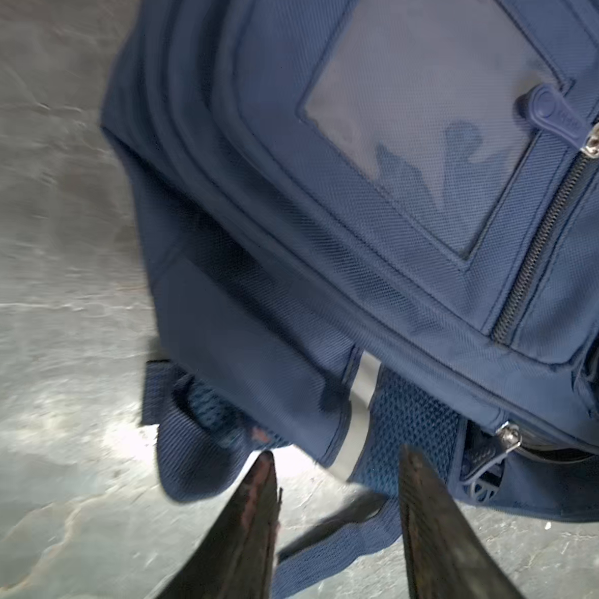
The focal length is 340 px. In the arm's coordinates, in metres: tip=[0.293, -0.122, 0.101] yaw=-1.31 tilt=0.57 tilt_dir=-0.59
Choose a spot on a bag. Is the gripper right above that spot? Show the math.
Bag: at (472, 256)
Going straight down, the gripper lands at: (260, 369)
Gap right in the picture ≈ 0.068 m
Gap up in the picture ≈ 0.055 m
Picture right, in the arm's axes = (cos(yaw), sin(yaw)) = (cos(-1.31), sin(-1.31)) = (0.258, -0.966)
Picture up, in the arm's axes = (-sin(yaw), cos(yaw)) = (0.966, 0.258)
Move = gap right × picture right + gap up × picture up = 0.068 × (0.258, -0.966) + 0.055 × (0.966, 0.258) = (0.071, -0.051) m
Target = tip + move = (0.293, -0.122) + (0.071, -0.051) = (0.364, -0.173) m
Length of the move = √(0.071² + (-0.051)²) = 0.087 m
Lined up (within 0.02 m)? 0.087 ≥ 0.02, so no
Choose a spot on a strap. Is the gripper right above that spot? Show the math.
Strap: at (309, 566)
Going straight down, the gripper lands at: (260, 369)
Gap right in the picture ≈ 0.027 m
Gap up in the picture ≈ -0.117 m
Picture right, in the arm's axes = (cos(yaw), sin(yaw)) = (cos(-1.31), sin(-1.31)) = (0.258, -0.966)
Picture up, in the arm's axes = (-sin(yaw), cos(yaw)) = (0.966, 0.258)
Move = gap right × picture right + gap up × picture up = 0.027 × (0.258, -0.966) + (-0.117) × (0.966, 0.258) = (-0.106, -0.056) m
Target = tip + move = (0.293, -0.122) + (-0.106, -0.056) = (0.187, -0.178) m
Length of the move = √((-0.106)² + (-0.056)²) = 0.120 m
Lined up (within 0.02 m)? 0.120 ≥ 0.02, so no
